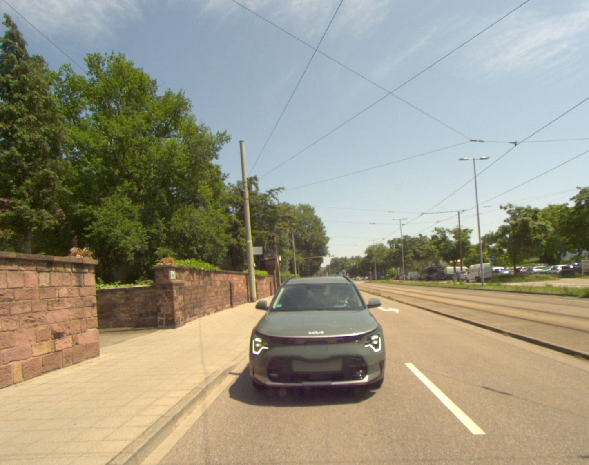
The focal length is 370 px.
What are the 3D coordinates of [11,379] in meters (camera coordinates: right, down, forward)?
(-4.12, 2.19, 5.58)

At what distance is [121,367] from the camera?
7.21 metres

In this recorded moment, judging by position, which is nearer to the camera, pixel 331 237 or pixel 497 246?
pixel 497 246

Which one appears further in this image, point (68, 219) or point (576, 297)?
point (68, 219)

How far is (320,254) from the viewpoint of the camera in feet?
253

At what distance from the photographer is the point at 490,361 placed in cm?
650

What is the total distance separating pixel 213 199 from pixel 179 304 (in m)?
26.3

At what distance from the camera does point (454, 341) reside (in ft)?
28.7

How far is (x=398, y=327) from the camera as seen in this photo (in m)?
11.3

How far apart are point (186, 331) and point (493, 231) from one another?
44546 mm

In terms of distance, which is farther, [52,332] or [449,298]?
[449,298]

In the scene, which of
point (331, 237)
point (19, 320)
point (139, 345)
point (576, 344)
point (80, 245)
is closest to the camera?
point (19, 320)

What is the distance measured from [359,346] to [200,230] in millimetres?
26608

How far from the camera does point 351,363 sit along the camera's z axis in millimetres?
4192

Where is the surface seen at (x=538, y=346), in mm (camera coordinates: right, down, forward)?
(5138, 2387, 7151)

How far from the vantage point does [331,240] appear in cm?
7621

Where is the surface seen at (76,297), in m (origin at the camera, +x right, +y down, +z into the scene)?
(-4.08, 1.26, 7.32)

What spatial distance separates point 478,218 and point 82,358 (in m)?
27.9

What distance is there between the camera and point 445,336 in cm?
936

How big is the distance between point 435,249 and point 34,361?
63648 millimetres

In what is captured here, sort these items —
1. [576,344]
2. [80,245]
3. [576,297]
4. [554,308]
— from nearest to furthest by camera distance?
[576,344] → [554,308] → [576,297] → [80,245]

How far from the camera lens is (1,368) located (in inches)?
215

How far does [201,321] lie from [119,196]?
51.3ft
